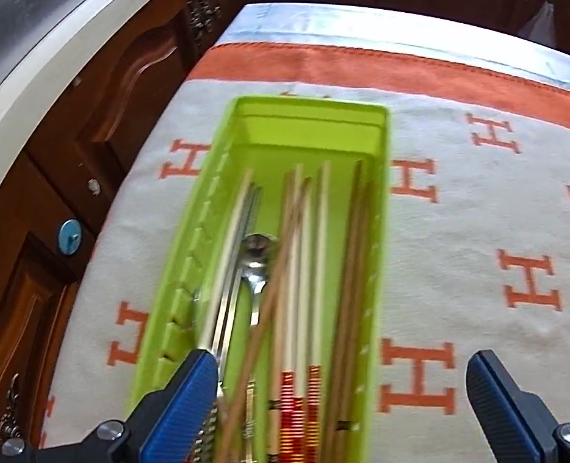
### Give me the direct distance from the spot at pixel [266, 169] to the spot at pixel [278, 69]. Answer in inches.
Somewhere around 5.6 in.

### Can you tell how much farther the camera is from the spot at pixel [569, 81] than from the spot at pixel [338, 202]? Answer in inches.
Something like 3.6 in.

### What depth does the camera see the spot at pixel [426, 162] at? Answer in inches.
Somewhere near 11.2 in.

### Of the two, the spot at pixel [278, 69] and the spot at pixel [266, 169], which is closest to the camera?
The nearer one is the spot at pixel [266, 169].

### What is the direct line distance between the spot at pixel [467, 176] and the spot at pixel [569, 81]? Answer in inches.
11.2 in or so.

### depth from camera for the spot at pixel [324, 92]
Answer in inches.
Approximately 13.4 in.

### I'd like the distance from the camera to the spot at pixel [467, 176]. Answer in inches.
10.8 in from the camera.

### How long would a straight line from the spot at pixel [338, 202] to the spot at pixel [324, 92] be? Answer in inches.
It comes to 5.2 in.

